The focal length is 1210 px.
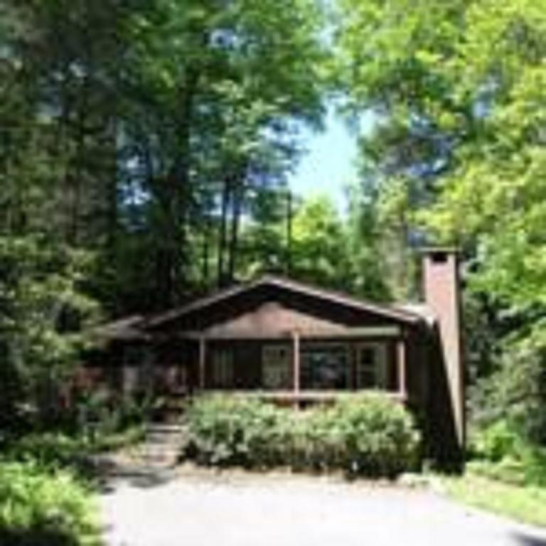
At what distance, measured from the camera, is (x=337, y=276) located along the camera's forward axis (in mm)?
53812

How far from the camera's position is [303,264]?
181 feet

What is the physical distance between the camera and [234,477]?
25953mm

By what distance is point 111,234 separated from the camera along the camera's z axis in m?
43.4

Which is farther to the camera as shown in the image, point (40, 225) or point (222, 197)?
point (222, 197)

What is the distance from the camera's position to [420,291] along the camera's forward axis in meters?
46.8

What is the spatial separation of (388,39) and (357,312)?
10987 mm

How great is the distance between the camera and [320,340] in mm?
31891

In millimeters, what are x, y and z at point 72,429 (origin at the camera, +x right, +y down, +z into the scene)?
(-4937, 3867, 29844)

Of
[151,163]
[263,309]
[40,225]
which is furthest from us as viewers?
[151,163]

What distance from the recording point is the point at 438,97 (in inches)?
1528

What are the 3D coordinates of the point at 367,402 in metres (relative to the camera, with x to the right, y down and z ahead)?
(2.15, 2.93, 27.36)

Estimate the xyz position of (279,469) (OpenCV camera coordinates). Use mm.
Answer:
(135, 4385, 26984)

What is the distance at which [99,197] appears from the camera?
1683 inches

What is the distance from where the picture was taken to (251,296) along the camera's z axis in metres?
31.8

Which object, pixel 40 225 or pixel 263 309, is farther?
pixel 263 309

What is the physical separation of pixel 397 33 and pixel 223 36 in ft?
38.9

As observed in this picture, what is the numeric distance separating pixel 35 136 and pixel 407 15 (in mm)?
21028

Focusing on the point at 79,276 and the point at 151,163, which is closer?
the point at 79,276

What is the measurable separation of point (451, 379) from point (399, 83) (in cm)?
1186

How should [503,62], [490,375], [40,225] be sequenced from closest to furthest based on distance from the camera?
1. [40,225]
2. [503,62]
3. [490,375]

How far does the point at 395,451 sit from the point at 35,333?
11.8 meters

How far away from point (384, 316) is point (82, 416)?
7960 millimetres
